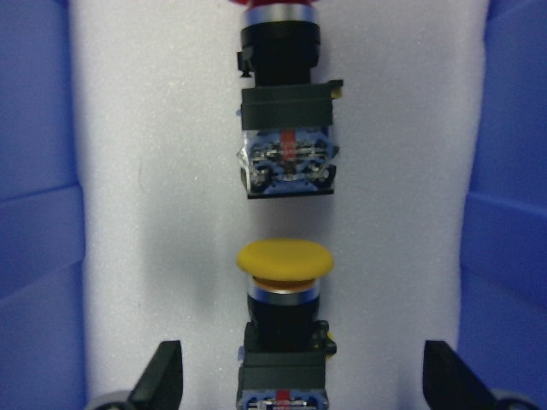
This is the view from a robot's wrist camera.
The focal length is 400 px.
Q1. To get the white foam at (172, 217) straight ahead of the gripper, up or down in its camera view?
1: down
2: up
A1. 2

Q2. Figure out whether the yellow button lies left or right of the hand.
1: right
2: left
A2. 2

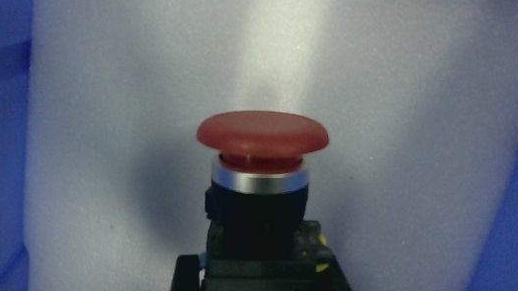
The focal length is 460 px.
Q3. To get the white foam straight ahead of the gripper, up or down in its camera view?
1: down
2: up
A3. 2

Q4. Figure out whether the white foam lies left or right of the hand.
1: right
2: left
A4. 2

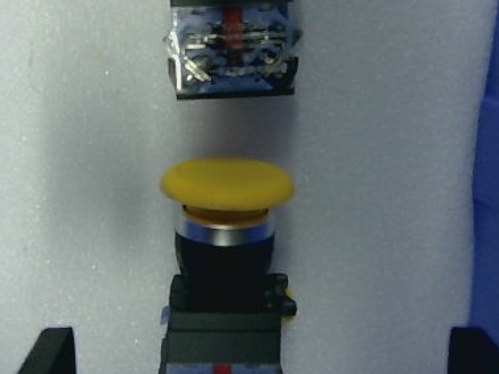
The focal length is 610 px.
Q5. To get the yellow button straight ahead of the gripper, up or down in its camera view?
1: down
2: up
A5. 2

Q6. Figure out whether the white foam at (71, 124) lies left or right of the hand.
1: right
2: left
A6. 2

